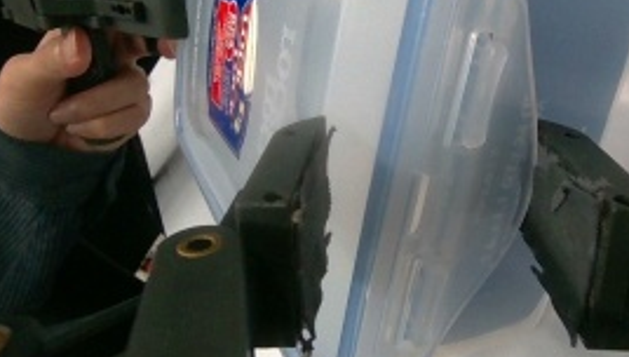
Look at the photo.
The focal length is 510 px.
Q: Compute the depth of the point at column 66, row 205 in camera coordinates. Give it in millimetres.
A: 372 mm.
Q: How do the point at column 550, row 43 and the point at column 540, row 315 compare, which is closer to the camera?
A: The point at column 550, row 43.
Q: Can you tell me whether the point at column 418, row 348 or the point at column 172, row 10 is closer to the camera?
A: The point at column 418, row 348.
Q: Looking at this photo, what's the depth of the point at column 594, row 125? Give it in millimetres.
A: 121 mm.
